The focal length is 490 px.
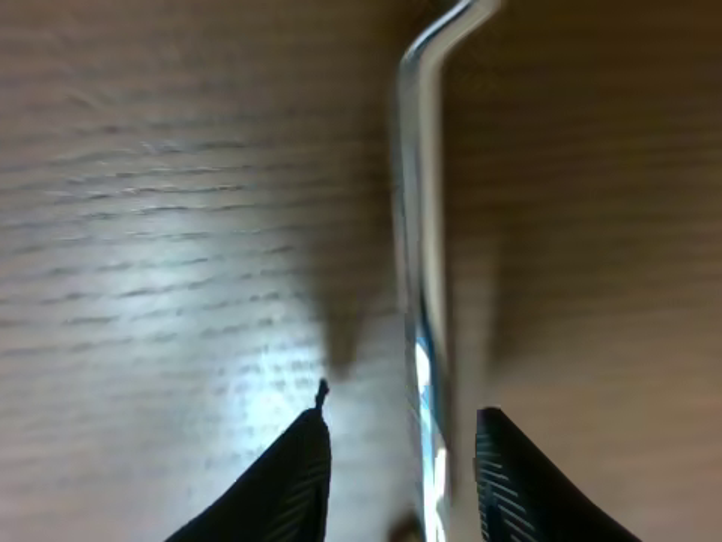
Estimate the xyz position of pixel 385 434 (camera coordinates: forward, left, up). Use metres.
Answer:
(0.111, -0.006, -0.037)

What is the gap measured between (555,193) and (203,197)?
0.064 metres

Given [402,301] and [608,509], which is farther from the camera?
[608,509]

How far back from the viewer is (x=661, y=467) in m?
0.113

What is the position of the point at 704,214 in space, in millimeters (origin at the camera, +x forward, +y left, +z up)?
(87, -65, 11)

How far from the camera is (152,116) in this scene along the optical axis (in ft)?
0.276

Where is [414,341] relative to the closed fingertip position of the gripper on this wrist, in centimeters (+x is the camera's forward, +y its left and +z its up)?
(0.6, -0.4, 2.0)

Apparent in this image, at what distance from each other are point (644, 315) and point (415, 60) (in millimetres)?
68

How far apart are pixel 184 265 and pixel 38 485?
2.78 inches

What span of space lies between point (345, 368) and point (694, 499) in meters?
0.097

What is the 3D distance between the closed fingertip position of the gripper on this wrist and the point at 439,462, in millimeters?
23

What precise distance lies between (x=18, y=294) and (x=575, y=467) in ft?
0.413

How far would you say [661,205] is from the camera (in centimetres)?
8.7

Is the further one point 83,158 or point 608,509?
point 608,509

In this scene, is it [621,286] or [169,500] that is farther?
[169,500]

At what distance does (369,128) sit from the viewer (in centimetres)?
8.4

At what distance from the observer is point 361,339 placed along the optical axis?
101 mm

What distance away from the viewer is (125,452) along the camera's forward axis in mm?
115

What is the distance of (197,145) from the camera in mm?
86

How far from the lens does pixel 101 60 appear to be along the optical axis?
81 millimetres

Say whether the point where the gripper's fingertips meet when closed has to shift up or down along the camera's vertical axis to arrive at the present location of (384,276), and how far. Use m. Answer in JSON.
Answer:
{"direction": "up", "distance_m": 0.033}

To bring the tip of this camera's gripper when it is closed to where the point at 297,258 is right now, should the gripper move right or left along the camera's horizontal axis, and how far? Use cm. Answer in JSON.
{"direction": "left", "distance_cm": 1.9}

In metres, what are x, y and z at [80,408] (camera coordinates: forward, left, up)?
(0.110, 0.060, -0.030)

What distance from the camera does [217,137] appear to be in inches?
3.35
